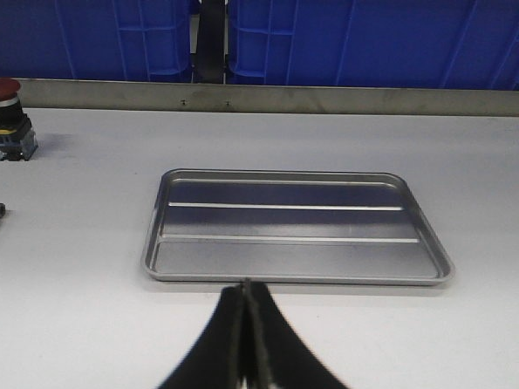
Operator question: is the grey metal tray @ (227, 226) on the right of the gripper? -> no
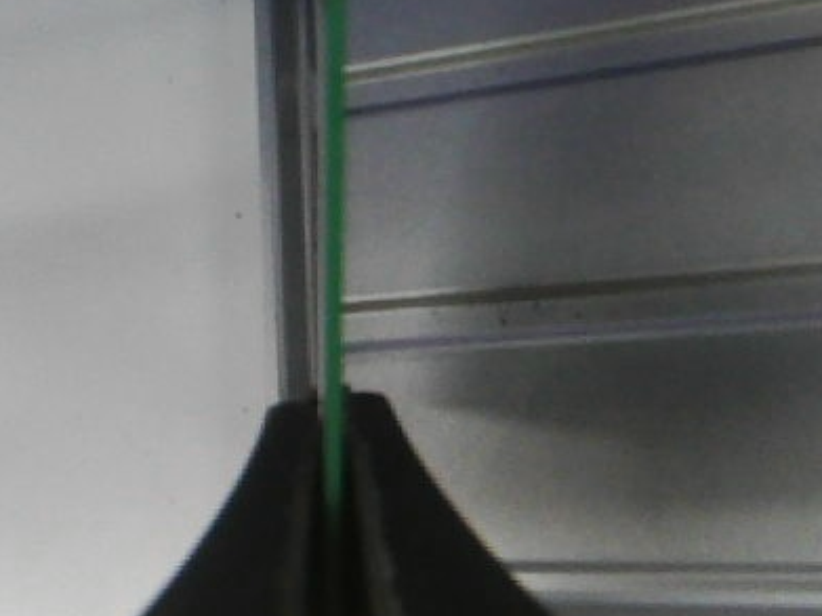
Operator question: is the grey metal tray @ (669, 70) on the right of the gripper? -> yes
